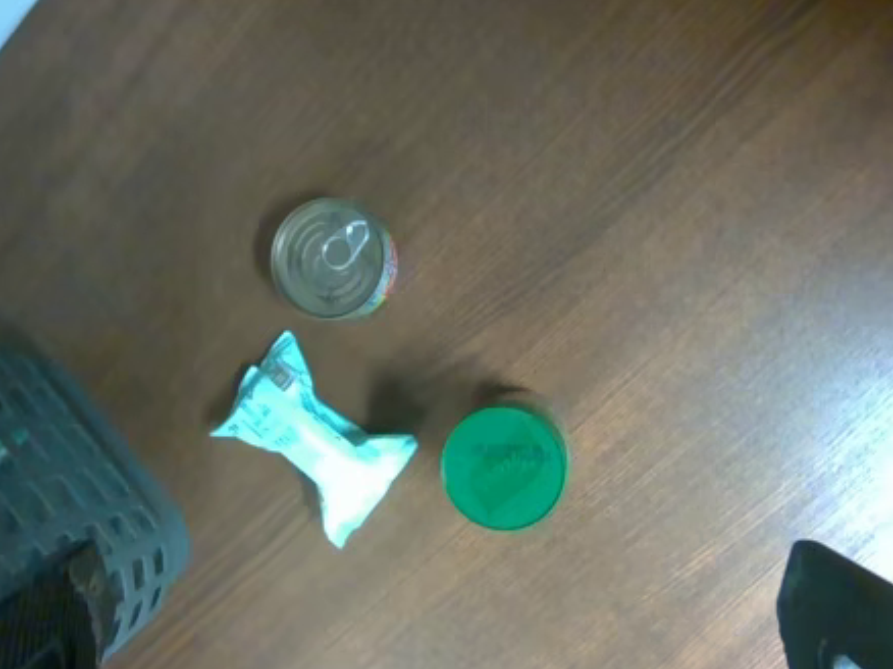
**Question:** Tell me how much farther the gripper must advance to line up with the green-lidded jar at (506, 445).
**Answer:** 8.6 in along the approach axis.

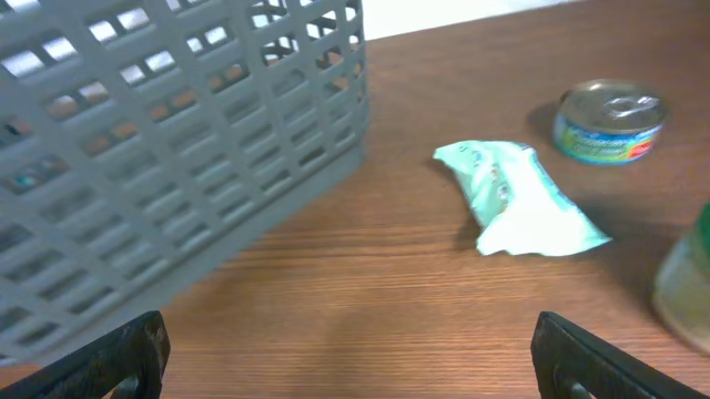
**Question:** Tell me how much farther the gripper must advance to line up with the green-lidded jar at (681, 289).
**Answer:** 3.0 in along the approach axis.

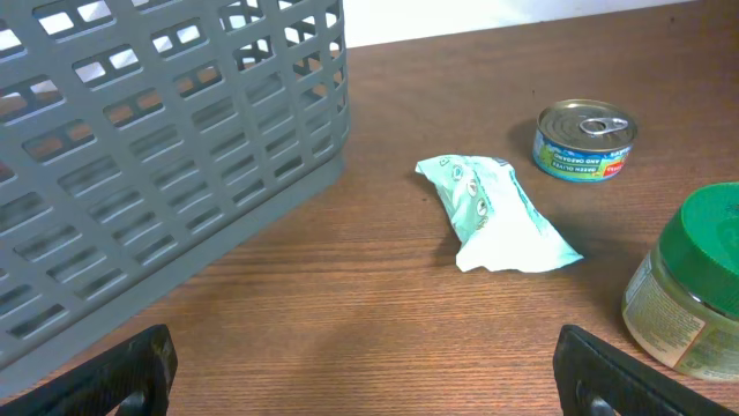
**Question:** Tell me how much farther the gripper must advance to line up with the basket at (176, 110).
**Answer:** 5.5 in along the approach axis.

